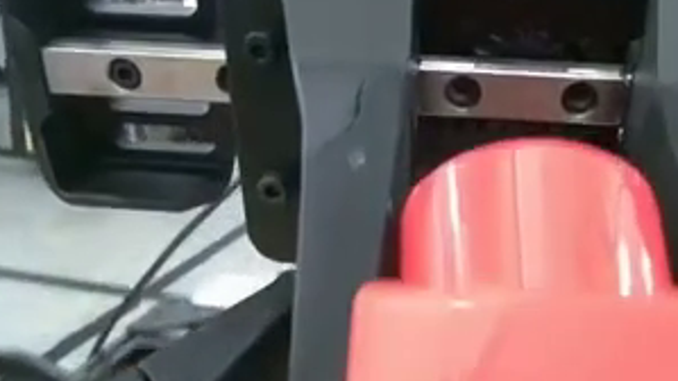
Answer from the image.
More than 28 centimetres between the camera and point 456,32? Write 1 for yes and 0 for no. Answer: 0
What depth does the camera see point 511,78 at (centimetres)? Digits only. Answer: 11.7
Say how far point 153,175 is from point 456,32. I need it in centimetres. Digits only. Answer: 6.7
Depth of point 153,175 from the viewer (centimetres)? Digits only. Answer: 15.0
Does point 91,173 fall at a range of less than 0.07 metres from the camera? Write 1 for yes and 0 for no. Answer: 0
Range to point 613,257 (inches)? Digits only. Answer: 2.9
